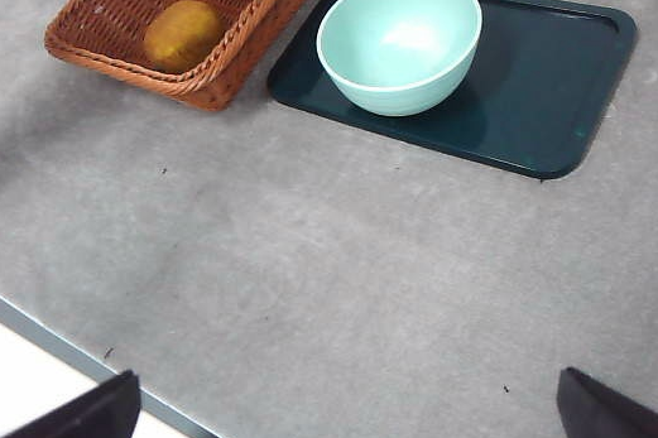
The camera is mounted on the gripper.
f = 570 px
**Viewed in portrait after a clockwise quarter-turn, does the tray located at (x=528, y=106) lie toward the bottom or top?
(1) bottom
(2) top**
(1) bottom

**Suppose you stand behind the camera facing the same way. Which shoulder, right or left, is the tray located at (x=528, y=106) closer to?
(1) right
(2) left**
(1) right

